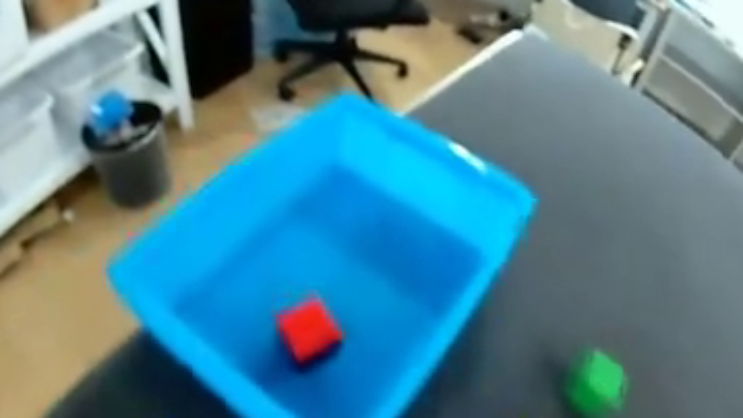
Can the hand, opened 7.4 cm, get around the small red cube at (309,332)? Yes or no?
yes
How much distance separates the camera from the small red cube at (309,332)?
25.2 cm
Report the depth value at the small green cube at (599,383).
25.3 cm
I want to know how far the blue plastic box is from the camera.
34.6 cm
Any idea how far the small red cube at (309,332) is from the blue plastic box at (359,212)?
13.0 cm
